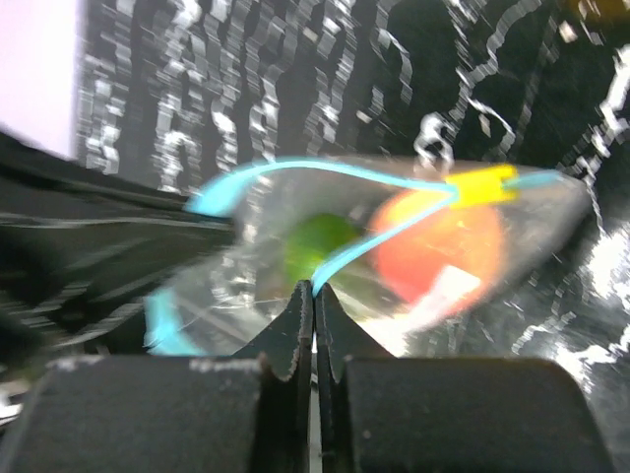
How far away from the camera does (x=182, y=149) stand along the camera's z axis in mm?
421

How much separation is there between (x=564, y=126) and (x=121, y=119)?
0.482 m

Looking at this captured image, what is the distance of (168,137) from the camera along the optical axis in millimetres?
435

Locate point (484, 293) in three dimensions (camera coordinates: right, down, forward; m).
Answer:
(0.110, 0.035, 0.256)

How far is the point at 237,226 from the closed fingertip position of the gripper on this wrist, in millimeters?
45

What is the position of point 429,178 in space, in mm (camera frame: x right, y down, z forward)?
(78, -44, 271)

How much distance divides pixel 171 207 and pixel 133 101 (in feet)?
1.286

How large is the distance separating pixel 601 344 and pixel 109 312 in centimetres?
26.1

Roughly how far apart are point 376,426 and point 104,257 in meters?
0.146

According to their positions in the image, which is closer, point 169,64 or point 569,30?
point 569,30

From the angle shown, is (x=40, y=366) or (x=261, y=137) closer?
(x=40, y=366)

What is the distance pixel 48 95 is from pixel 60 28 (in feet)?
0.315

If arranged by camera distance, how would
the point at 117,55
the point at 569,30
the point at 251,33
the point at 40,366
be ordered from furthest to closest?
the point at 117,55
the point at 251,33
the point at 569,30
the point at 40,366

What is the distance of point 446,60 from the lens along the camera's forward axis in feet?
0.852

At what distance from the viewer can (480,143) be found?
25.1 centimetres

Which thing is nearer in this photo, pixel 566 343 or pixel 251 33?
pixel 566 343

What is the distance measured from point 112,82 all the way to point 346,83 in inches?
13.96

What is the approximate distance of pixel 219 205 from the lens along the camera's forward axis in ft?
0.526

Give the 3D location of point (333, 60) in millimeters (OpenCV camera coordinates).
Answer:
(11, -145, 309)

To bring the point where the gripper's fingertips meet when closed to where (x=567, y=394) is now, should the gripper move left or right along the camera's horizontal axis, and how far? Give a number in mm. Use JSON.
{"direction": "right", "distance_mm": 23}

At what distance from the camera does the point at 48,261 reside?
140 mm

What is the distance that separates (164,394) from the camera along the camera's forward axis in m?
0.032

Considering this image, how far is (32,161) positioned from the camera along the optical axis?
0.435ft

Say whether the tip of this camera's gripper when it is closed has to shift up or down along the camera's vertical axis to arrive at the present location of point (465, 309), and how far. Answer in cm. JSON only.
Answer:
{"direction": "down", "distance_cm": 2.8}

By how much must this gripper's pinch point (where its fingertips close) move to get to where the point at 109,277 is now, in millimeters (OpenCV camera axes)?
(-83, -5, 6)

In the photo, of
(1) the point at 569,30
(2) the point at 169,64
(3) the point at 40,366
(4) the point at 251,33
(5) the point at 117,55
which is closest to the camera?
(3) the point at 40,366

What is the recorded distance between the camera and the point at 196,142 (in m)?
0.408
